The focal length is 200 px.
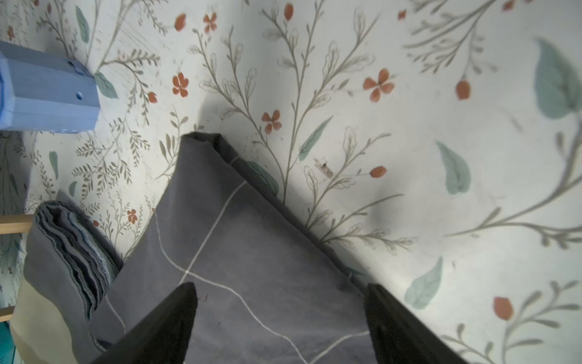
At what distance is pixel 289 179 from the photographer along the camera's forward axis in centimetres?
13.2

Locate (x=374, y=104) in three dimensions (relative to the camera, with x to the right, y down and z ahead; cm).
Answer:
(4.8, -3.7, 10.8)

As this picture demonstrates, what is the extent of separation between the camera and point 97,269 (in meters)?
0.198

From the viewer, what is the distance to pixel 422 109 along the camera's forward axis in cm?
10.1

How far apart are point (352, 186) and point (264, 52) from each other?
9.3cm

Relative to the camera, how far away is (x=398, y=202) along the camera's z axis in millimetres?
110

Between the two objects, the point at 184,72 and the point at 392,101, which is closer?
the point at 392,101

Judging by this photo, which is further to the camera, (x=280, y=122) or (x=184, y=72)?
(x=184, y=72)

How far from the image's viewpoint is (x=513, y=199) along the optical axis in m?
0.093

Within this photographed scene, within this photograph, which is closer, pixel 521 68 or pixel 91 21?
pixel 521 68

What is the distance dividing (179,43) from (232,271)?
0.512 feet

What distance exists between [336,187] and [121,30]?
0.692ft

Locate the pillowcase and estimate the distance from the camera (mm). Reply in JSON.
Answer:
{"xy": [239, 252], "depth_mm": 130}

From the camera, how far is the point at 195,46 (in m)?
0.145

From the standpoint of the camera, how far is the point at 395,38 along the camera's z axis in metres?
0.101

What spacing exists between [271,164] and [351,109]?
5.8 cm

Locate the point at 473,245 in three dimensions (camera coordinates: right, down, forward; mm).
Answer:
(93, 30, 100)

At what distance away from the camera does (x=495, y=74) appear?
0.089 meters
